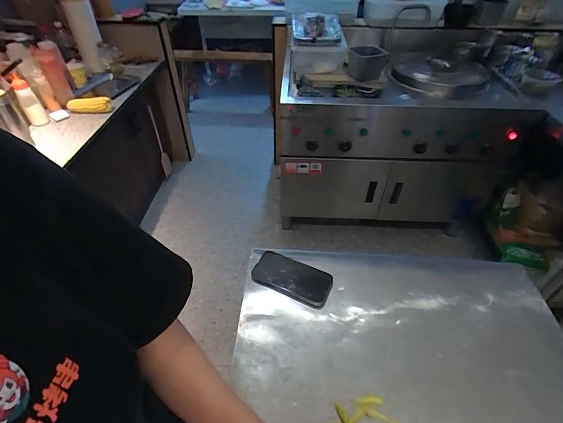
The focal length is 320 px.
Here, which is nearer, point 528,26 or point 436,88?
point 436,88

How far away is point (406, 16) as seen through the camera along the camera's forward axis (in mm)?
1345

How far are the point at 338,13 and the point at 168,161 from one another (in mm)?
1349

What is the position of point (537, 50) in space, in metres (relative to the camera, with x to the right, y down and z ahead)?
(0.979, -0.615, 1.212)

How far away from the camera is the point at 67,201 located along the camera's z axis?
12.67 inches

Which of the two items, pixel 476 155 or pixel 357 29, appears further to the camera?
pixel 357 29

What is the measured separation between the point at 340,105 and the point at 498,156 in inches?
26.48

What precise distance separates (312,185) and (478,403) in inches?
42.94

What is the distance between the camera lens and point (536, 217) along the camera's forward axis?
1.32m

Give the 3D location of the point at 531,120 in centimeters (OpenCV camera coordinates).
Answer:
(89.5, -32.7, 113.4)

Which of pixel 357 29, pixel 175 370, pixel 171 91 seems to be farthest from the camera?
pixel 171 91

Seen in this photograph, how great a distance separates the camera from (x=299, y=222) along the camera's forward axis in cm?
172.1

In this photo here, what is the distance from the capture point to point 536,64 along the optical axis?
4.082 ft

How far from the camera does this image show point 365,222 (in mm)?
1671

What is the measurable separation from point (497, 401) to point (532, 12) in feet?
5.40

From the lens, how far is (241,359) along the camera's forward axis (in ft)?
1.73

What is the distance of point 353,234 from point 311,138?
670mm

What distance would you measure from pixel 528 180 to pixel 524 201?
0.326 ft

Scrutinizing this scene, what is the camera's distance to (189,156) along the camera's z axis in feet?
7.52

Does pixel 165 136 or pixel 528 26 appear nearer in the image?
pixel 528 26

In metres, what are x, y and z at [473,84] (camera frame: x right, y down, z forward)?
(0.718, -0.477, 1.186)

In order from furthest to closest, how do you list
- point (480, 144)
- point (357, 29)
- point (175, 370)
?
point (357, 29) → point (480, 144) → point (175, 370)

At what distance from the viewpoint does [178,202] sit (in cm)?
196.0
